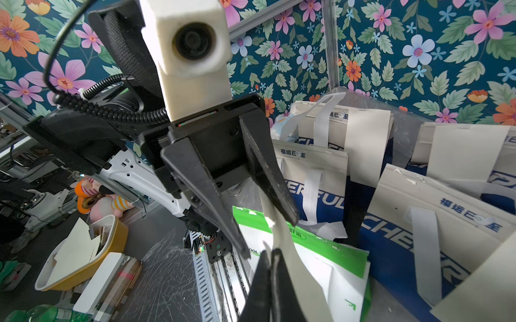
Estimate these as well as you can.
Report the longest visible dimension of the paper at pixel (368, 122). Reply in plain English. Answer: It measures roughly 13.2 cm.
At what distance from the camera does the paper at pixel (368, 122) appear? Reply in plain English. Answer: Estimated at 31.6 cm.
